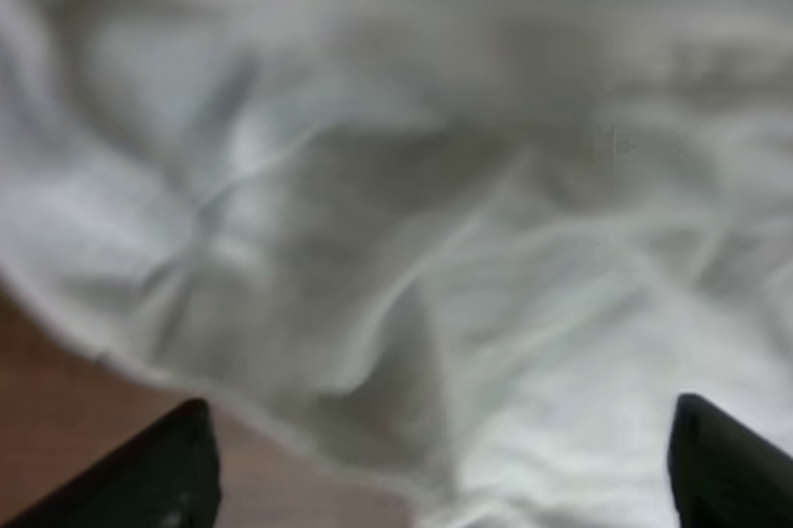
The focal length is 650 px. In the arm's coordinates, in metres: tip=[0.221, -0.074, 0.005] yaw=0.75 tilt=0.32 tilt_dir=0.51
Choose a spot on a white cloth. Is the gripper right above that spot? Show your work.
White cloth: at (467, 202)
Where the gripper would land: (410, 345)
Error right in the picture: about 0.010 m
Error up in the picture: about 0.027 m
Picture right, in the arm's axes = (cos(yaw), sin(yaw)) = (cos(0.75), sin(0.75)) = (0.732, 0.682)
Picture up, in the arm's axes = (-sin(yaw), cos(yaw)) = (-0.682, 0.732)
Move = error right * picture right + error up * picture up = 0.010 * (0.732, 0.682) + 0.027 * (-0.682, 0.732) = (-0.011, 0.027) m
New position = tip + move = (0.221, -0.074) + (-0.011, 0.027) = (0.210, -0.047) m
Length of the move = sqrt((-0.011)^2 + 0.027^2) = 0.029 m
Lined up (within 0.02 m)? 0.029 >= 0.02, so no
